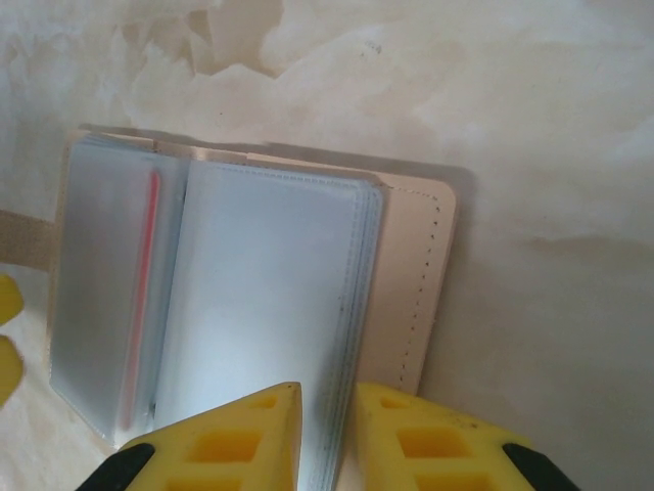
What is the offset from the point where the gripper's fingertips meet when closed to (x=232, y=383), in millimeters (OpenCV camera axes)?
(-26, 1, 15)

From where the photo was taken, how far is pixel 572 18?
3.03 inches

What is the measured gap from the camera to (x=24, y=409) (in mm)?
188

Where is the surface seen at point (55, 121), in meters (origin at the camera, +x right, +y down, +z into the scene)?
(-0.119, -0.056, 0.174)

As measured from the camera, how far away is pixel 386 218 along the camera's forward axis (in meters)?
0.090

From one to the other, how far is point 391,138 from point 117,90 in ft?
0.380

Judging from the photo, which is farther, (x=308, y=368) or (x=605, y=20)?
(x=308, y=368)

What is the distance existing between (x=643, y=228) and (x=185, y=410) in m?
0.121

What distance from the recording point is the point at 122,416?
0.127m

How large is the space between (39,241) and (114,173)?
0.267 ft

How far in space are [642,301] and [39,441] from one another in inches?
9.08

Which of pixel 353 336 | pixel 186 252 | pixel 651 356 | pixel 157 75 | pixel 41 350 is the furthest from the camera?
pixel 41 350

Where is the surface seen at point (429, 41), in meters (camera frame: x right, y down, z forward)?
(0.023, -0.048, 0.091)

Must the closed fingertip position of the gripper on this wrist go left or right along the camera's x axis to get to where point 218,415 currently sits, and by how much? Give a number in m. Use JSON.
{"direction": "left", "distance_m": 0.021}

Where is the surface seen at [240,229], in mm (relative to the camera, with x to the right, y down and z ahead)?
(-23, -5, 106)

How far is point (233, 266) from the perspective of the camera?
0.107 m

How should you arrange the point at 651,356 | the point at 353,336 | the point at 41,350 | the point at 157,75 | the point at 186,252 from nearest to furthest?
the point at 651,356
the point at 353,336
the point at 186,252
the point at 157,75
the point at 41,350

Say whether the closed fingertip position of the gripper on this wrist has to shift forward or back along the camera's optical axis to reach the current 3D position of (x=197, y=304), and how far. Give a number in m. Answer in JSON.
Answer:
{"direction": "forward", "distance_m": 0.022}

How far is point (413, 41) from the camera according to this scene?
0.305 feet

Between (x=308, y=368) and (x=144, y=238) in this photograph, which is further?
(x=144, y=238)

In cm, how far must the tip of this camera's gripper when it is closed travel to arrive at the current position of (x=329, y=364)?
0.9

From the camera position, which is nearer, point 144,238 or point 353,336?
point 353,336

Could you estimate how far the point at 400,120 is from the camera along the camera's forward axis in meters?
0.095

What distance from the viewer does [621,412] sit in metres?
0.073

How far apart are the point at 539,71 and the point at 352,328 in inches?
2.61

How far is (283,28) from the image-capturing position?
0.368 ft

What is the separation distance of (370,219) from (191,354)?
2.66 inches
